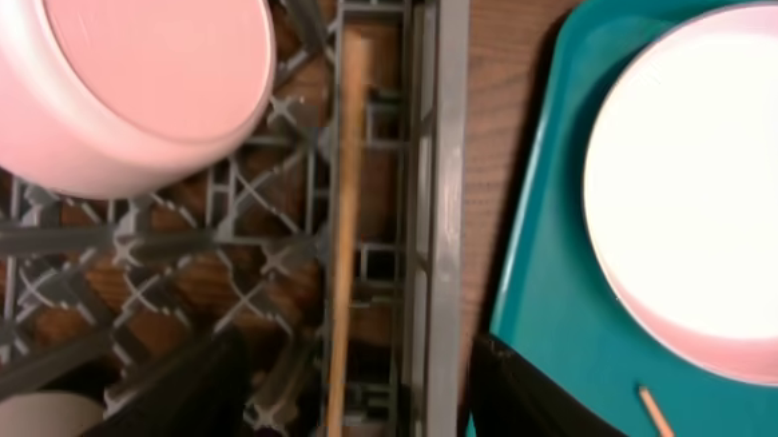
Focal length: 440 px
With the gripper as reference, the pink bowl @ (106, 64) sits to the left.
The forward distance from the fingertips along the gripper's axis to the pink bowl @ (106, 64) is 0.06 metres.
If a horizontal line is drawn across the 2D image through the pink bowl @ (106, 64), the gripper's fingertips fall below it.
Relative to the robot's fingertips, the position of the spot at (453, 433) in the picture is lower.
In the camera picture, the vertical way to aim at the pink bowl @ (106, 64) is up.
